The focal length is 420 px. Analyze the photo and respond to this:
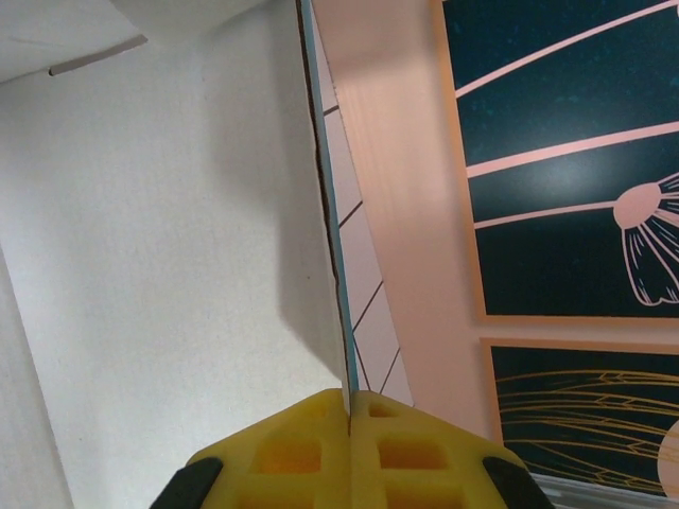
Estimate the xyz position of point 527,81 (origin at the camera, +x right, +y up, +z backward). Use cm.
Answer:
(15.3, 14.5, -33.8)

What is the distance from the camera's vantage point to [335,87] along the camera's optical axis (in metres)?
0.400

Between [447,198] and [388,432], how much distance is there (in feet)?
1.200

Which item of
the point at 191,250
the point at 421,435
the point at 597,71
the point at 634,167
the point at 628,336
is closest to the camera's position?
the point at 421,435

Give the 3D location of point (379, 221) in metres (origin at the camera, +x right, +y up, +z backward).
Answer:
(0.043, 0.041, -0.454)

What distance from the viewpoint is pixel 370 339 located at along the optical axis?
452 mm

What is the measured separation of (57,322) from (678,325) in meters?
0.479

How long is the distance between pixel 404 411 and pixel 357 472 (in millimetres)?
21

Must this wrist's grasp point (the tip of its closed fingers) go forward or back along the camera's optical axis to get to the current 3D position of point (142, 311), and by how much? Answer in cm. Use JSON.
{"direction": "forward", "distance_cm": 2.7}

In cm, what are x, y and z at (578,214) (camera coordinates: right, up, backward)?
(21.5, 4.0, -37.2)

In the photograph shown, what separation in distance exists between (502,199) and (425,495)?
0.374 m

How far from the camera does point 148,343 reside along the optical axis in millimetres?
121

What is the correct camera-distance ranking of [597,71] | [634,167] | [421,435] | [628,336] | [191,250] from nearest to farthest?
[421,435], [191,250], [597,71], [634,167], [628,336]

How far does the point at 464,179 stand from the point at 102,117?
0.339 metres

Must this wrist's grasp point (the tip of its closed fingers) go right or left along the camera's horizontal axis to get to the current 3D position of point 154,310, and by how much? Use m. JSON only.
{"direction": "left", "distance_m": 0.054}

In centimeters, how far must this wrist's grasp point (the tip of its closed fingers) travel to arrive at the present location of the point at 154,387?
6.4

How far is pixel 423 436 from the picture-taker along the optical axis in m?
0.070

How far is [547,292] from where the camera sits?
41.9cm

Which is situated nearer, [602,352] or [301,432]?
[301,432]

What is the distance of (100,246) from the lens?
121mm

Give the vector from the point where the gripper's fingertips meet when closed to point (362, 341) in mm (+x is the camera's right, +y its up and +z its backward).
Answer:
(22, -51, -339)

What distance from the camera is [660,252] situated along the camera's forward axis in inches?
14.25

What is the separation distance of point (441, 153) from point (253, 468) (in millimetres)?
371

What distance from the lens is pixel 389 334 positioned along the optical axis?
0.504 meters

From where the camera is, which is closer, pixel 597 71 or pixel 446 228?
pixel 597 71

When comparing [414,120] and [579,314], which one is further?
[579,314]

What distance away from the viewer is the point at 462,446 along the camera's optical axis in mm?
65
